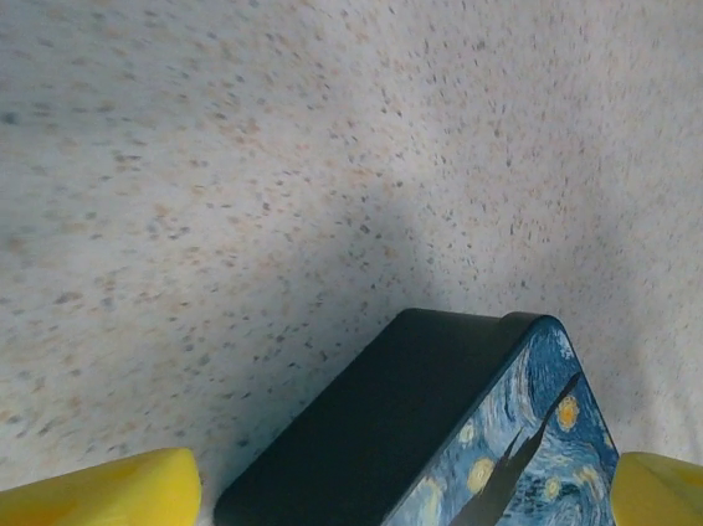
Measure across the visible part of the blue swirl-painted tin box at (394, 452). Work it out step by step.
True size ≈ 14.1 cm
Edges: (265, 452), (615, 452)
Apparent size = 615 − 265 = 350 px
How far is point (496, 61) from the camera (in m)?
0.254
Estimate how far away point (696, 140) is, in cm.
41.5
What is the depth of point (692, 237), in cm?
42.0
